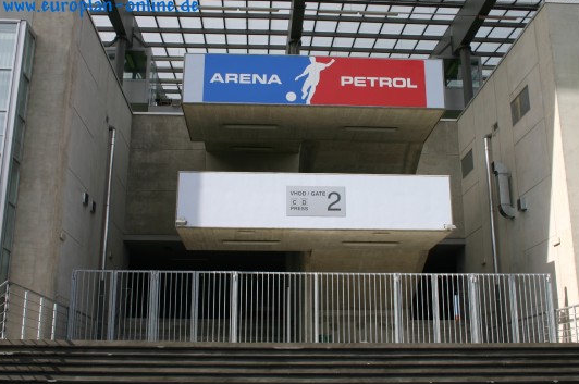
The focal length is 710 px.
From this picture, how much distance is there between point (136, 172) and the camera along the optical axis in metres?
25.7

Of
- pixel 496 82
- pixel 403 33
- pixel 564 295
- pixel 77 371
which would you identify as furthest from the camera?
pixel 403 33

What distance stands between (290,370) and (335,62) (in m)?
10.3

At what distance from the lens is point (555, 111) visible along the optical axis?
18385mm

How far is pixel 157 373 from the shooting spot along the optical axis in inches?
496

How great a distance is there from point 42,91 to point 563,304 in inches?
546

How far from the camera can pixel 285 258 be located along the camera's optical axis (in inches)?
1108

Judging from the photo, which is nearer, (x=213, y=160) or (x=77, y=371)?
(x=77, y=371)

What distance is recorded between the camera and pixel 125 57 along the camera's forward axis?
107ft

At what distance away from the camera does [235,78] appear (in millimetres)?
19908

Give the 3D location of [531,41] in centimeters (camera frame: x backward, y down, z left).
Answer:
(-1994, -423, -682)

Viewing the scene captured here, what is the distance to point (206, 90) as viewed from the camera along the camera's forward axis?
65.0 feet

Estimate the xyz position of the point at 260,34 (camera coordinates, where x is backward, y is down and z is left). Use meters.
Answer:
(-34.06, -7.57, 1.38)

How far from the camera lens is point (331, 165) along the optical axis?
23869 millimetres

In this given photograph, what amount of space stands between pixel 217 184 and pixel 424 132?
7031 millimetres

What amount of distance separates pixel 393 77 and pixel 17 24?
32.8 feet

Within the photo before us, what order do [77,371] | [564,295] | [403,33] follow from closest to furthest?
[77,371], [564,295], [403,33]

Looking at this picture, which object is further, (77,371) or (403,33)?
(403,33)

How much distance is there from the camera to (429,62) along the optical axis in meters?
20.5

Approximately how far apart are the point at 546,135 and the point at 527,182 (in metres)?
1.82

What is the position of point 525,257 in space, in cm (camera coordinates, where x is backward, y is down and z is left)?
(-2033, 188, -677)

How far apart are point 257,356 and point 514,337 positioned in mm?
7160

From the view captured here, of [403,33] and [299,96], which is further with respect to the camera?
[403,33]
